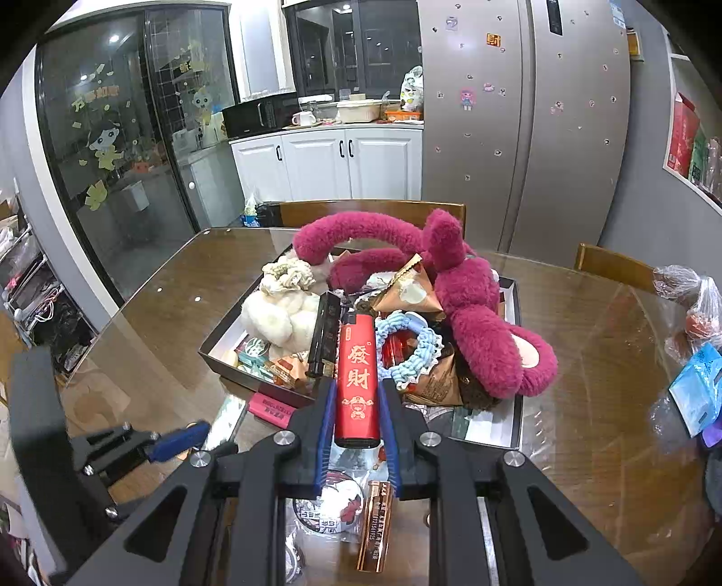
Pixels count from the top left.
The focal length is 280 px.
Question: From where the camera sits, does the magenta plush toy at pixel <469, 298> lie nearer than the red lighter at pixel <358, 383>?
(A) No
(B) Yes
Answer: A

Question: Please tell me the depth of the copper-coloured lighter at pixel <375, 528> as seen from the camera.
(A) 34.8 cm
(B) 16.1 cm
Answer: B

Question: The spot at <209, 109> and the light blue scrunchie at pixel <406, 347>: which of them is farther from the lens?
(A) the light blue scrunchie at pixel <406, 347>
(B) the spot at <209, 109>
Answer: B

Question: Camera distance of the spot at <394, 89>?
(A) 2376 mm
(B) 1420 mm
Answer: B

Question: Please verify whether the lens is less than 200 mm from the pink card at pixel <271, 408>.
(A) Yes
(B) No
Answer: B

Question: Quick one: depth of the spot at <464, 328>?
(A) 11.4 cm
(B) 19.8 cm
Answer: B

